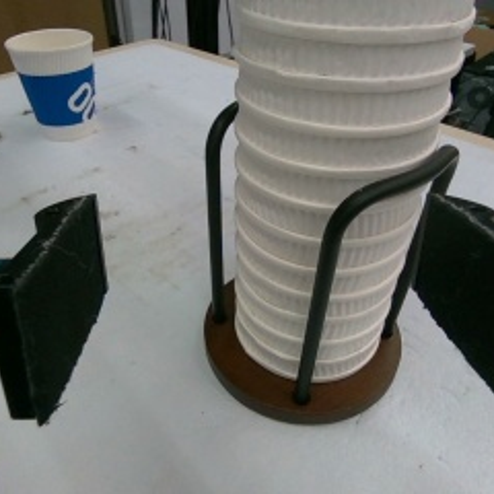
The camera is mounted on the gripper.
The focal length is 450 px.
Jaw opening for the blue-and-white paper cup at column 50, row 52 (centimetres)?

6.5 cm

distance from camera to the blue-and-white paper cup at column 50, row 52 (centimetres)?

39.9 cm

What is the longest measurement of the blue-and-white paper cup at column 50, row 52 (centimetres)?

11.0 cm

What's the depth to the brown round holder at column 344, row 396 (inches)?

8.3 in

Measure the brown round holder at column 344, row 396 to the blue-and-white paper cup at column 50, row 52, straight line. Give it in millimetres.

375 mm

